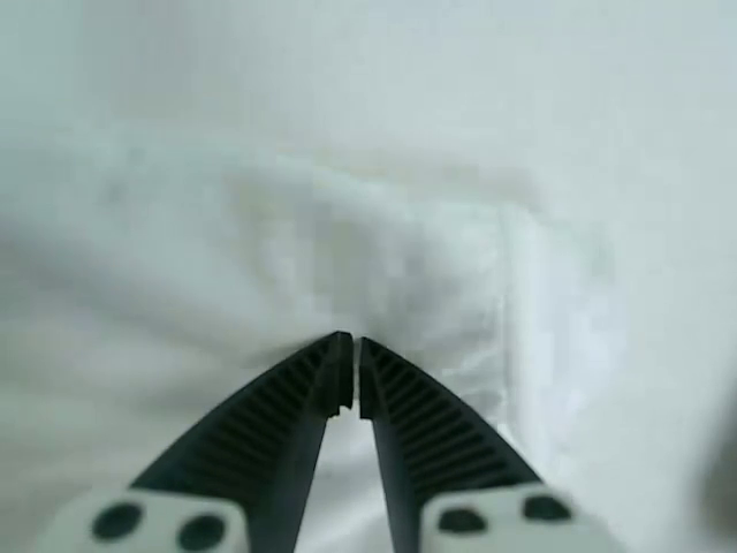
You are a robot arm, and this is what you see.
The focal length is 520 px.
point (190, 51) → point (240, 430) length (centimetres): 9.6
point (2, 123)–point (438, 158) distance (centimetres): 11.1
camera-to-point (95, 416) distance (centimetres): 13.5
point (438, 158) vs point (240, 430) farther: point (438, 158)
